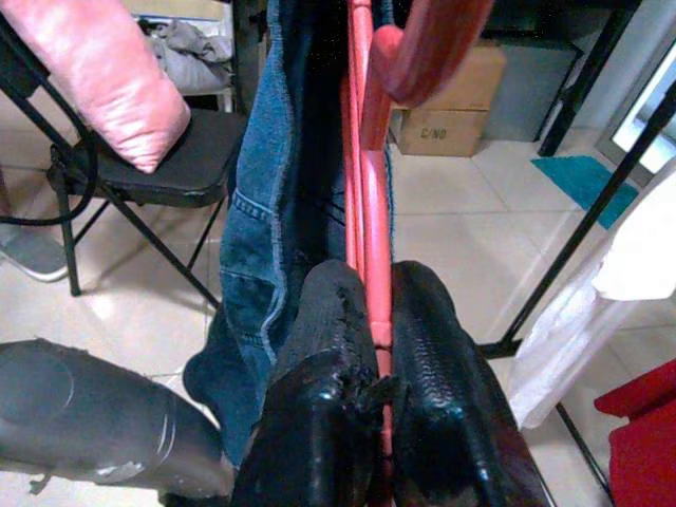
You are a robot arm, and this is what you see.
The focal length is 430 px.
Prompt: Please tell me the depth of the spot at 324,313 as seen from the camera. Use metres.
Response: approx. 0.071 m

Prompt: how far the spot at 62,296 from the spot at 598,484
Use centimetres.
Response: approx. 129.3 cm

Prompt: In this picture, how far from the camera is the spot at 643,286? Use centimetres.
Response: approx. 54.3 cm

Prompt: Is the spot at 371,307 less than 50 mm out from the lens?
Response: no

